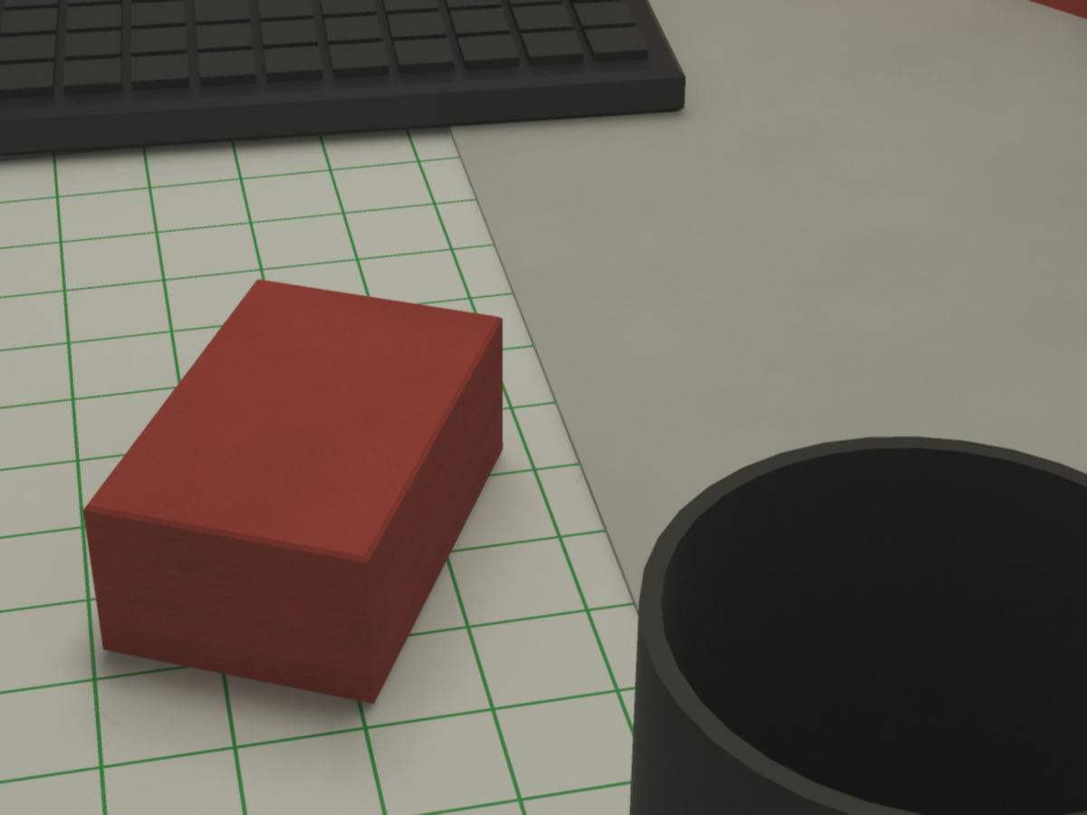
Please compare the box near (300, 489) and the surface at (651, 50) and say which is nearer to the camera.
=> The box near (300, 489).
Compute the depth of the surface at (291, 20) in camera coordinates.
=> 636 millimetres.
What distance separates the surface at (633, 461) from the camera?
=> 479 millimetres.
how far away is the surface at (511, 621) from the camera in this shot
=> 436 millimetres.
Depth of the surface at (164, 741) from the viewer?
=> 406 millimetres.
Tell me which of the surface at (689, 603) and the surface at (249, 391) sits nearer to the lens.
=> The surface at (689, 603).
